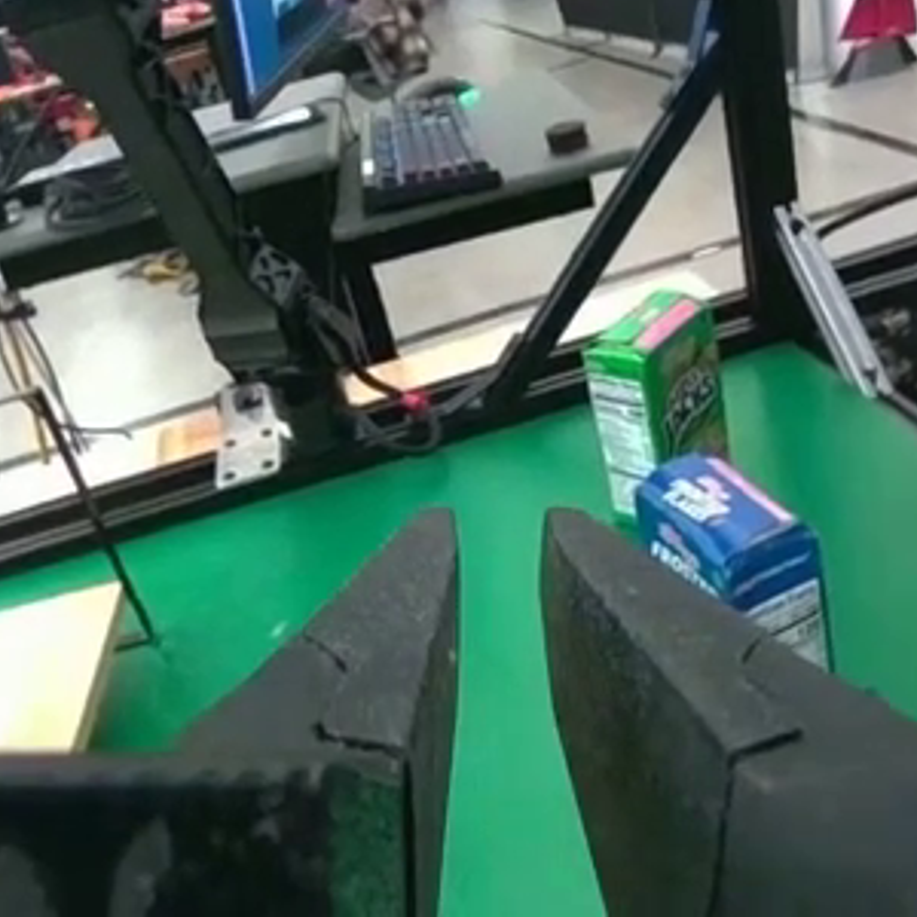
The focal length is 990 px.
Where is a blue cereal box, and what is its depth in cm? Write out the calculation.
Pixel: (729, 539)
Edge pixels: (646, 480), (822, 597)
Span in pixels = sqrt((822 - 646)^2 + (597 - 480)^2) = 211 px
Physical span ≈ 8.1 cm
Depth = focal length * physical span / span in pixels = 990 * 8.1 / 211 = 38.0 cm
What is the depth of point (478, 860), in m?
0.421
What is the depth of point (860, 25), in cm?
423.4
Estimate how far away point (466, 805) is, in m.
0.446
